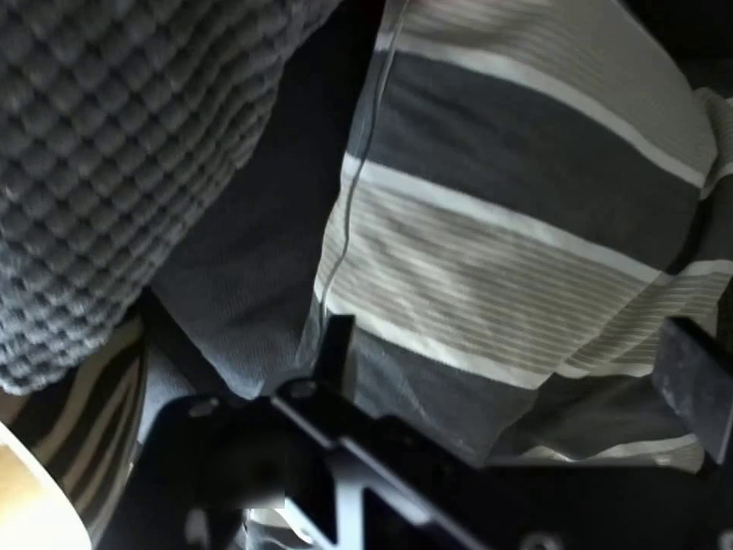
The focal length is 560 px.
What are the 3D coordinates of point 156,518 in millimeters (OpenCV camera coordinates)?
(-30, 35, 83)

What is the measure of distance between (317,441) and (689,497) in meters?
0.062

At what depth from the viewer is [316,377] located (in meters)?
0.124

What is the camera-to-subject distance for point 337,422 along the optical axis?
10.3cm

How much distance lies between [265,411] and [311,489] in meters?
0.019

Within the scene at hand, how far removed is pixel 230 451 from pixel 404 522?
0.133 ft

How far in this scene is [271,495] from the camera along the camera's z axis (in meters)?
0.117

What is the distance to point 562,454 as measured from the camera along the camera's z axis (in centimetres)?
40.8

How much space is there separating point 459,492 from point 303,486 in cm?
4.8

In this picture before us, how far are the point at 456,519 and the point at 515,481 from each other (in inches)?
0.83

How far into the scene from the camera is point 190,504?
0.281 feet

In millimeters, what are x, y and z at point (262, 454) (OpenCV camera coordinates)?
(-21, 36, 113)

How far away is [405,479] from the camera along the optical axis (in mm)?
83

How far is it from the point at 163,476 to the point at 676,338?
127mm

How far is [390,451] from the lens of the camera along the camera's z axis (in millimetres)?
89

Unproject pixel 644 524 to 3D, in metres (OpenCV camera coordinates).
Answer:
(0.041, 0.037, 0.080)

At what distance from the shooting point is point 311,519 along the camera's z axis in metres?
0.111

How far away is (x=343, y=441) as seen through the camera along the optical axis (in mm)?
93
